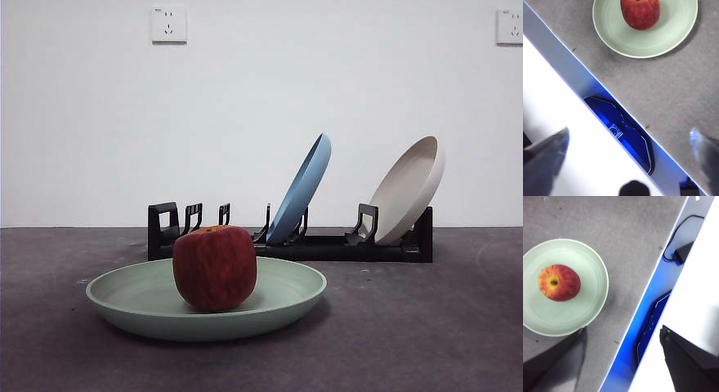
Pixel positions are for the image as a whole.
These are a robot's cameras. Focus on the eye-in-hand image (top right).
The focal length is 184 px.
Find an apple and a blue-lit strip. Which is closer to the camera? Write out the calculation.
Apple: pixel (640, 12), depth ≈ 30.4 cm
Blue-lit strip: pixel (620, 127), depth ≈ 97.5 cm
Comparison: 30.4 < 97.5
Closer: apple
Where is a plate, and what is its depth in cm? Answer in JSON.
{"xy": [668, 35], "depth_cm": 35.8}
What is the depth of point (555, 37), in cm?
40.1
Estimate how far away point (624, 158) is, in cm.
33.2
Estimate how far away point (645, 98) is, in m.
0.350
